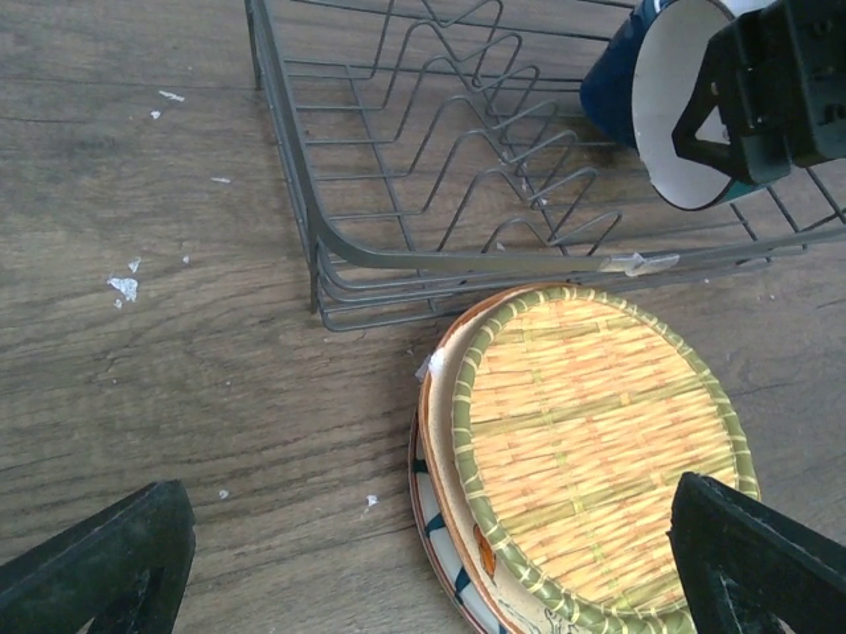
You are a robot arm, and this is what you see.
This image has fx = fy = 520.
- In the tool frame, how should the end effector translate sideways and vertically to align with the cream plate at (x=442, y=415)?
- Move the gripper 0.006 m right and 0.072 m down.
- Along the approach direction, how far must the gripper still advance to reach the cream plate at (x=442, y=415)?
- 0.132 m or so.
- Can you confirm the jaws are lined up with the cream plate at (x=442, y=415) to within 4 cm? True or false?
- false
